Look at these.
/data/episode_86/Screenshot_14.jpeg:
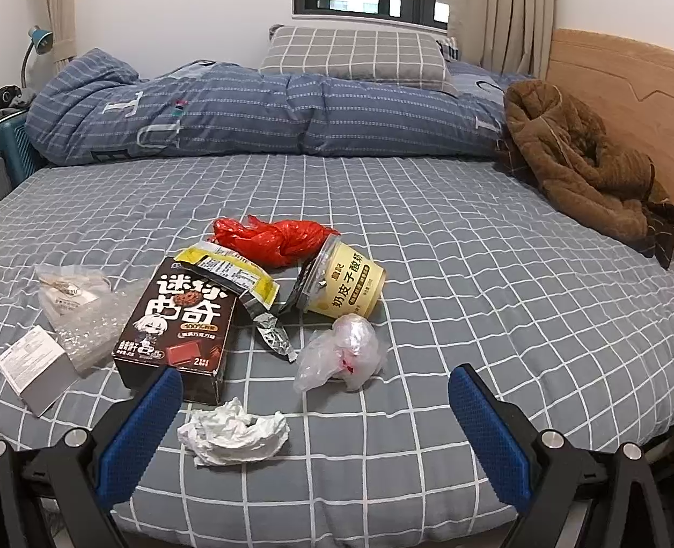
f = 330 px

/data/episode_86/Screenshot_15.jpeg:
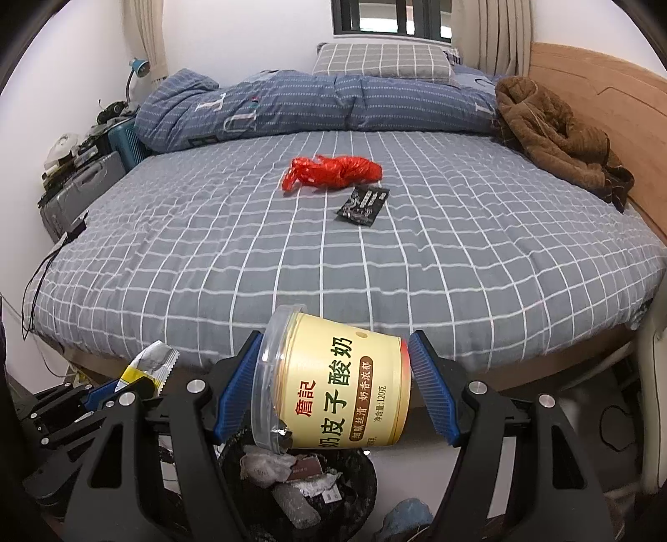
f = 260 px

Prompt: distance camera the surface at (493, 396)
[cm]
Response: 6.5 centimetres.

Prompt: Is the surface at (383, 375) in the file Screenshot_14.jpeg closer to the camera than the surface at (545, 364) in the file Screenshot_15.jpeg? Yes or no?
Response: Yes.

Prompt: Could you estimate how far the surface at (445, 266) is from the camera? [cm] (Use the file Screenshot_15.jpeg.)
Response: 29.5 centimetres.

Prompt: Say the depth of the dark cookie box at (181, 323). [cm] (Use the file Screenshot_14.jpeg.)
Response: 25.9 centimetres.

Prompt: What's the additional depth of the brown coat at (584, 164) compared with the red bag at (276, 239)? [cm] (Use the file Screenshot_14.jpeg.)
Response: 25.4 centimetres.

